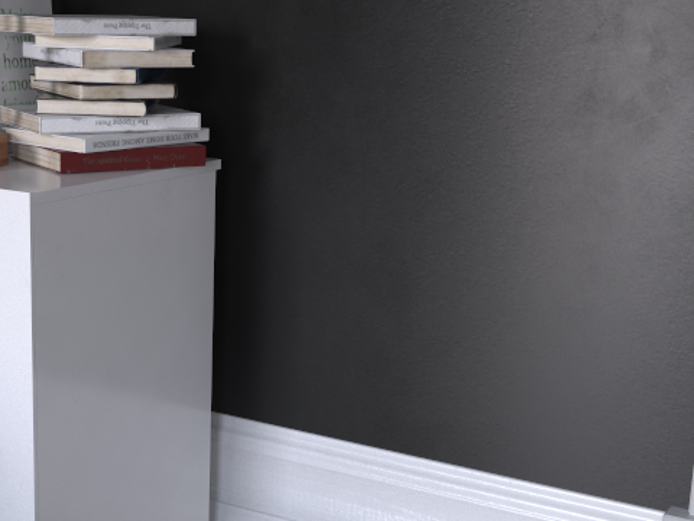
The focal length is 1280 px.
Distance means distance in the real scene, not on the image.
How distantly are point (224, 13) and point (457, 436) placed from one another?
95 centimetres

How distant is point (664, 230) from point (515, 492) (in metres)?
0.57

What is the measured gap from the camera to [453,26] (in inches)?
92.5

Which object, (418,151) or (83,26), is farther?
(418,151)

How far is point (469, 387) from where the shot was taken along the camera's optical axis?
2450mm

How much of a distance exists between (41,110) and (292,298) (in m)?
0.64

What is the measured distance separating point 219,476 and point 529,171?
95 cm

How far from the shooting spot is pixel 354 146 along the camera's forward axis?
2478 mm

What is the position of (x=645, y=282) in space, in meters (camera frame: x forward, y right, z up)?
(2.27, 0.52, -0.04)

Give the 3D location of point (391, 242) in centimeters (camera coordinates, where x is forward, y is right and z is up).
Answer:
(248, 8, 3)

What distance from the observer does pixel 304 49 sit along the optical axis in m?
2.49

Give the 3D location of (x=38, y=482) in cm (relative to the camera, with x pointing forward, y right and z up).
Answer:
(213, -52, -38)

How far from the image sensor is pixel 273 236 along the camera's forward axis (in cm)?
259

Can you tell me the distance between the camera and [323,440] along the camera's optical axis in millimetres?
2611

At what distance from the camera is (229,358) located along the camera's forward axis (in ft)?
8.83

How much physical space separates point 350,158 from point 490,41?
0.35 meters

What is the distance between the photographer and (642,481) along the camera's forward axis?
7.63 feet

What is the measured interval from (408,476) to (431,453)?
7cm

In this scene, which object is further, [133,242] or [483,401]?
[483,401]

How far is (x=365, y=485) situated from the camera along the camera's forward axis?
8.42 feet
